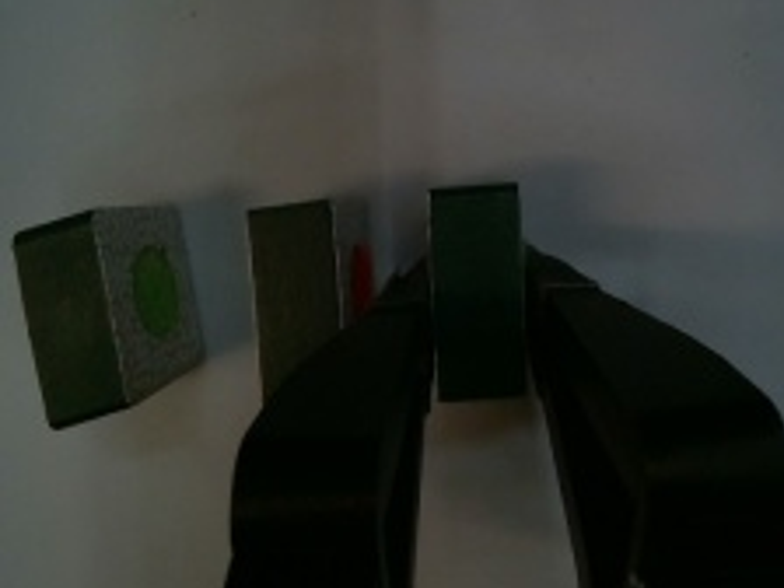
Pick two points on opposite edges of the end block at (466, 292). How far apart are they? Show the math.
Real span ≈ 2.0 cm
Edge pixels: (431, 293), (522, 291)
Span in the image = √((522 - 431)² + (293 - 291)²) = 91 px
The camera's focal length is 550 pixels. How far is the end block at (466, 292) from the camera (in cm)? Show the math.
Distance = focal length · real span / span in the image = 550 · 2.0 / 91 = 12.1 cm
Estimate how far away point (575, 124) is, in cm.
15.6
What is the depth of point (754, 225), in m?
0.153
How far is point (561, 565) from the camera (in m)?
0.158
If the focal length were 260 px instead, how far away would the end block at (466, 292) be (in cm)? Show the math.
Distance = focal length · real span / span in the image = 260 · 2.0 / 91 = 5.7 cm
